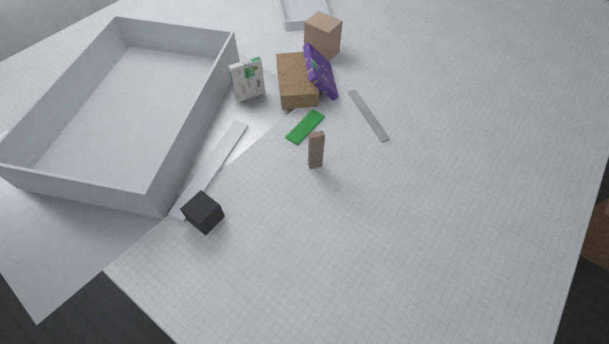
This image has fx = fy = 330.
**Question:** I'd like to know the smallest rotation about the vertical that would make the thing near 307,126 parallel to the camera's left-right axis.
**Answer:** 53 degrees.

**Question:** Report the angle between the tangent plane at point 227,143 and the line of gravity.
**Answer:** 90 degrees.

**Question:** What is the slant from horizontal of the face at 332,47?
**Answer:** 90 degrees.

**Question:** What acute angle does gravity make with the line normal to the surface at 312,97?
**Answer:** 90 degrees.

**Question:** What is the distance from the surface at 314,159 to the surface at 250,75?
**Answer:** 0.216 m.

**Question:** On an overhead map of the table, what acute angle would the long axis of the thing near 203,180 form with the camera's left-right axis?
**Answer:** 68 degrees.

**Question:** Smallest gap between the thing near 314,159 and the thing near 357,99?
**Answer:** 0.123 m.

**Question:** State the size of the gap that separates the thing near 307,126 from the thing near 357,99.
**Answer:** 0.072 m.

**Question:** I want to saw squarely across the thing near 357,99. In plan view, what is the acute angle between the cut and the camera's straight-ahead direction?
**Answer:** 68 degrees.

